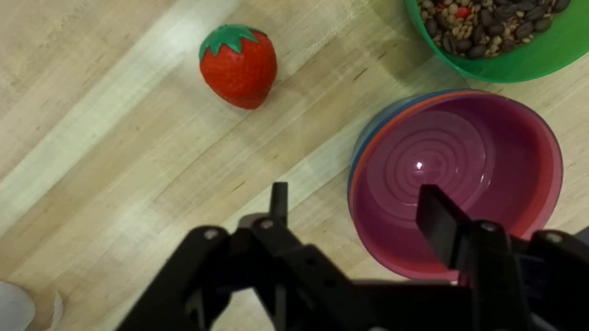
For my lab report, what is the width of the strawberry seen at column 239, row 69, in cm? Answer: 4.5 cm
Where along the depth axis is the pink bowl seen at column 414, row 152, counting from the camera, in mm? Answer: 239 mm
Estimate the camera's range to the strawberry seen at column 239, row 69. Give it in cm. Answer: 18.4 cm
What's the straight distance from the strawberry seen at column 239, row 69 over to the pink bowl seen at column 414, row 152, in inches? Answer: 5.3 in
